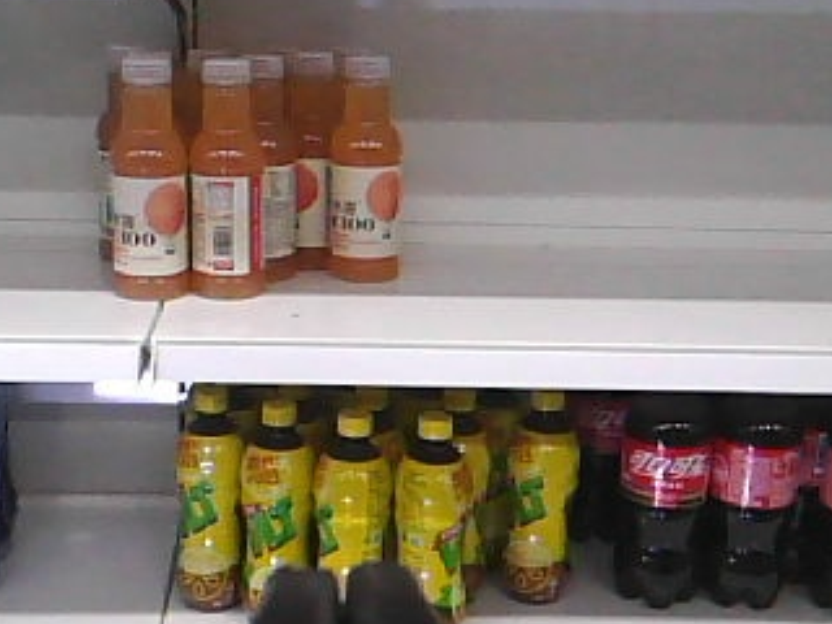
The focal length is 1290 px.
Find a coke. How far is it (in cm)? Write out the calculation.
Location: (666, 430)
Edges: (623, 497), (704, 503)
Span in pixels = sqrt((704 - 623)^2 + (503 - 497)^2) = 81 px
Actual span: about 7.1 cm
Depth = focal length * actual span / span in pixels = 1290 * 7.1 / 81 = 113.1 cm
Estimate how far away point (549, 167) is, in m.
1.283
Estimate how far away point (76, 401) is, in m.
1.341
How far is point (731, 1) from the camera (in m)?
1.229
